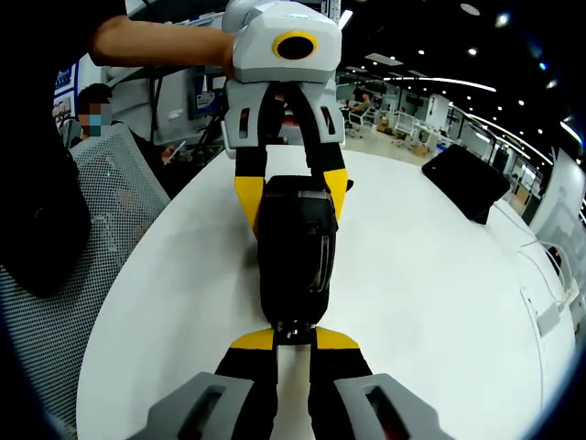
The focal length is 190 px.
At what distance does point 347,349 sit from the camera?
0.256ft

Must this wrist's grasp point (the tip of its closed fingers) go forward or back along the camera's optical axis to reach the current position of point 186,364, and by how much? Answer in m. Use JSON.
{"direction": "back", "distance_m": 0.025}

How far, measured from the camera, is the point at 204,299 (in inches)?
5.73

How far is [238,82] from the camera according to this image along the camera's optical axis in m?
0.115

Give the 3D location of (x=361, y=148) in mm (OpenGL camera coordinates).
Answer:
(1061, 1370, -2783)

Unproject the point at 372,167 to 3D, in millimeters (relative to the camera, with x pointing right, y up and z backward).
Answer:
(173, 148, -395)

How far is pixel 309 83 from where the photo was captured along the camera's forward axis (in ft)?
0.406

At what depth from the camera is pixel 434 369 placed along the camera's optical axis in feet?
0.325

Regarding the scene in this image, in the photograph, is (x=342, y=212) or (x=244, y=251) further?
(x=342, y=212)

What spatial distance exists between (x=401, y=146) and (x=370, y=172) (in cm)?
410.3

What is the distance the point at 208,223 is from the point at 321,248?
167 millimetres

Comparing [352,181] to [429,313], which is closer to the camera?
[429,313]

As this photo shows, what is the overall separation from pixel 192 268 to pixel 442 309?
25.4 cm

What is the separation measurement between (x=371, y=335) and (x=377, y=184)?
0.910ft

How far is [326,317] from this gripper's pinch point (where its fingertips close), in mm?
27

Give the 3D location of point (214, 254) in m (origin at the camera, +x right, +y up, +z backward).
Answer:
(-0.081, -0.021, -0.184)

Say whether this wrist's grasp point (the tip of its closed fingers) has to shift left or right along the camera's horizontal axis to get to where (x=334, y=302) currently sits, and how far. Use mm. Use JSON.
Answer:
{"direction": "right", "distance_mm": 29}

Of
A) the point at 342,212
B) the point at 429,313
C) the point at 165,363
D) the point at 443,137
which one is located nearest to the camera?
the point at 165,363

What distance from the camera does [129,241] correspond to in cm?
19.3

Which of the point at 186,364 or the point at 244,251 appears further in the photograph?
the point at 244,251

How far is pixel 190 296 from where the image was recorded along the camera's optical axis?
145mm

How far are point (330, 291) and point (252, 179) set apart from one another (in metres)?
0.112

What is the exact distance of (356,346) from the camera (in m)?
0.079

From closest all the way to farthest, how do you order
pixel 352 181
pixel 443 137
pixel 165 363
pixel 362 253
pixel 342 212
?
pixel 165 363, pixel 362 253, pixel 342 212, pixel 352 181, pixel 443 137

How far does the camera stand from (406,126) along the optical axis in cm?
334.9

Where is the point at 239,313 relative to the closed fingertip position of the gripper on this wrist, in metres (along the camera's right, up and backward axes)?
(-0.048, -0.002, -0.015)

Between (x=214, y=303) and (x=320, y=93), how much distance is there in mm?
194
